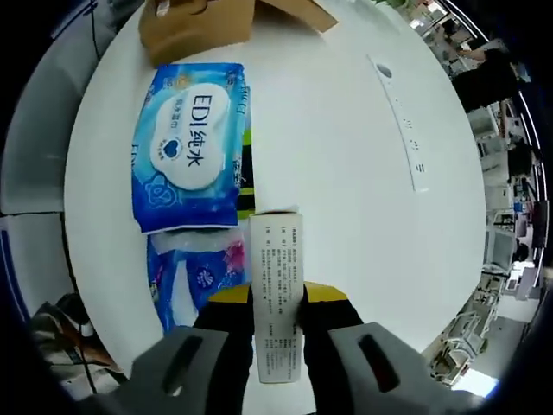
In this image, the depth of the surface at (289,330) is roughly 3 inches.
In this image, the depth of the slim white printed carton near (277,259) is roughly 4 inches.
In this image, the depth of the surface at (135,200) is roughly 5 inches.
In this image, the depth of the flat strip near (405,130) is roughly 9 inches.
